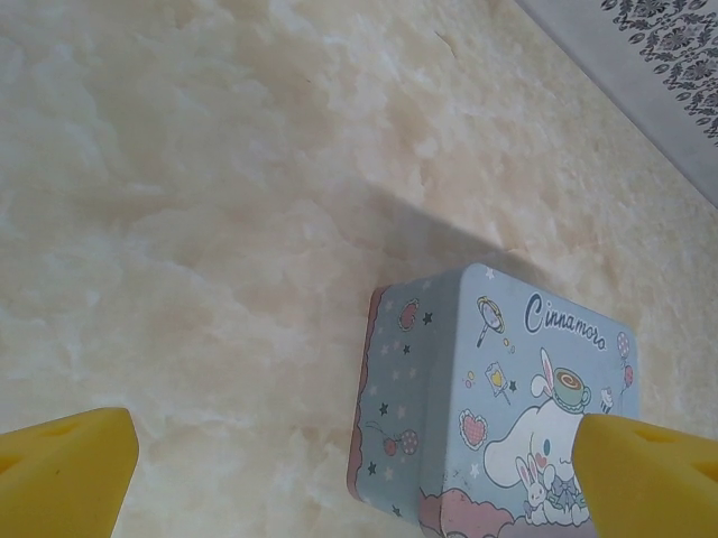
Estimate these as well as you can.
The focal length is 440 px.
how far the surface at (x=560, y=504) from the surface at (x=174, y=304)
21.7 centimetres

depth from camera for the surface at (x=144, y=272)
20.1 centimetres

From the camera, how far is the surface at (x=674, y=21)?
46.3 centimetres

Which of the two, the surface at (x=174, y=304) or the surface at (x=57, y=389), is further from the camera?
the surface at (x=174, y=304)

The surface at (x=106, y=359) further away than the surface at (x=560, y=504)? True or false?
false

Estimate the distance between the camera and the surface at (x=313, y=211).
25.8 centimetres

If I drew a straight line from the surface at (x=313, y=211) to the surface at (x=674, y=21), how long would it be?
47.7 centimetres

